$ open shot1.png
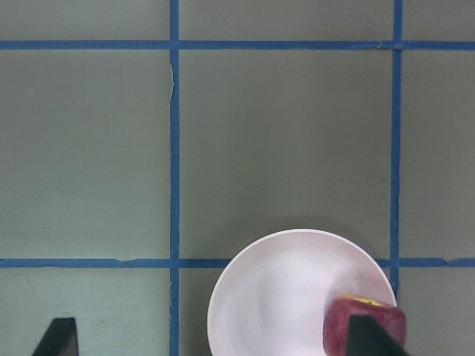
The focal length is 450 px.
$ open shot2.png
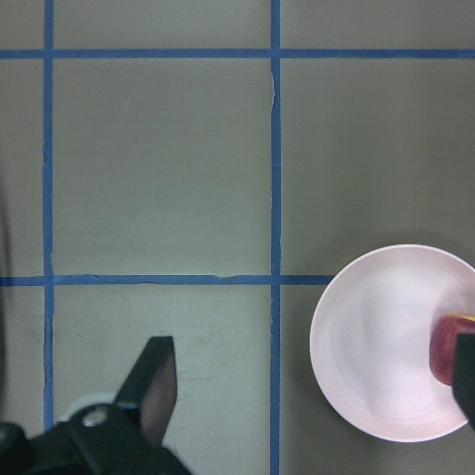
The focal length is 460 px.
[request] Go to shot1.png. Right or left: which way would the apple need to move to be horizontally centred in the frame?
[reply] left
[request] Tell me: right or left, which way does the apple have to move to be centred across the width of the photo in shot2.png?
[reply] left
